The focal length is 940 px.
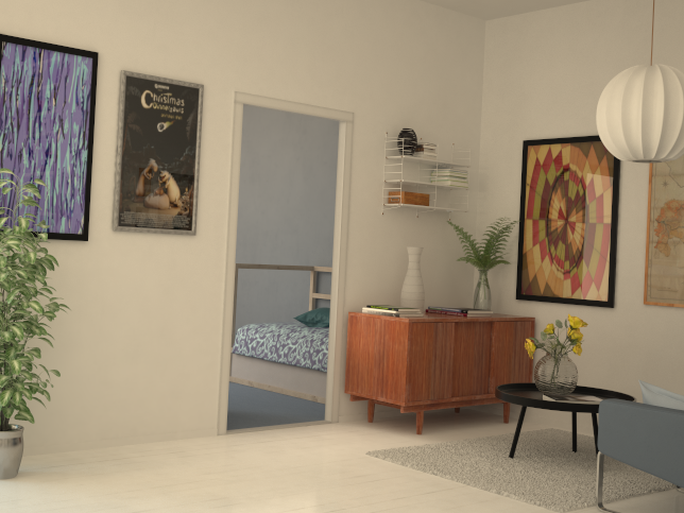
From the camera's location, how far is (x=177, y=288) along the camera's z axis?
17.5 feet

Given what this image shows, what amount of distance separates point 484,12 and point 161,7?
2.62 m

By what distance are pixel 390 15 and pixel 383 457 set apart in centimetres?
299

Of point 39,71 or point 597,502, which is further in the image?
point 39,71

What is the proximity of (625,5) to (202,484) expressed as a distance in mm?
4094

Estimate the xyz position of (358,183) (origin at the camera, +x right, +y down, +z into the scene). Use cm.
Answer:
(11, -49, 623)

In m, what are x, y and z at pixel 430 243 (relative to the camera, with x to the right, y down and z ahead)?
(0.63, -0.09, 6.72)

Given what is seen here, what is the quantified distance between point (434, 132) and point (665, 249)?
1.78 metres

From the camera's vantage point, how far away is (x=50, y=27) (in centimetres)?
476

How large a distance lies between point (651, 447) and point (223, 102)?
3.01 meters

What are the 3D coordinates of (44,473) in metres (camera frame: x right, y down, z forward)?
(-1.41, 1.02, 4.44)

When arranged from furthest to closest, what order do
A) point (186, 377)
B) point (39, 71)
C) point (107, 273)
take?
point (186, 377)
point (107, 273)
point (39, 71)

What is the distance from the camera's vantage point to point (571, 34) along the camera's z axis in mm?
6478

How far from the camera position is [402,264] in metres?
6.53

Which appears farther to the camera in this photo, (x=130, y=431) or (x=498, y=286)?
(x=498, y=286)

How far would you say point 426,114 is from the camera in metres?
6.64

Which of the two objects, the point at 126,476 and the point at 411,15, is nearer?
the point at 126,476

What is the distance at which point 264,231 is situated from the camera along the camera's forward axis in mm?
8983

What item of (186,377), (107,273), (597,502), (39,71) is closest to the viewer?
(597,502)

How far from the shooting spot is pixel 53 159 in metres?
4.78

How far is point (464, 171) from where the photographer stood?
6679 millimetres

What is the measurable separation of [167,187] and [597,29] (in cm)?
312

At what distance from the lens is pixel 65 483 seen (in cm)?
428
